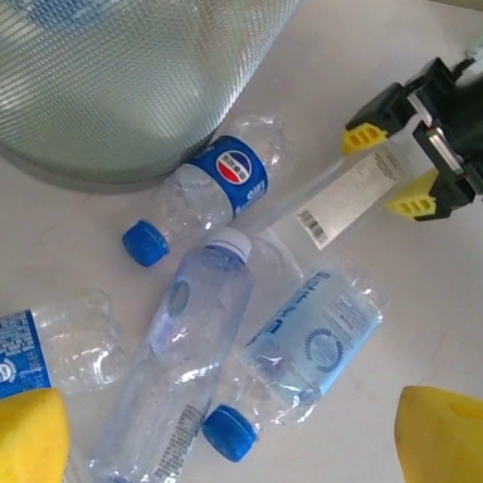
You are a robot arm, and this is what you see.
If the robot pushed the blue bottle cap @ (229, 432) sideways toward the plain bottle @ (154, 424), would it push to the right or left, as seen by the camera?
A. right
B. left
B
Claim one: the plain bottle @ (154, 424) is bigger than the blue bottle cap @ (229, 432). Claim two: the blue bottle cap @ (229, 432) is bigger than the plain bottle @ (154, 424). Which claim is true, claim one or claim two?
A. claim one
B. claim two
A
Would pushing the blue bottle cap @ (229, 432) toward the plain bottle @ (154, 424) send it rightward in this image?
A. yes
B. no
B
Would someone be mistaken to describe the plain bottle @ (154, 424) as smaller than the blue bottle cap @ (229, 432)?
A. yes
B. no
A
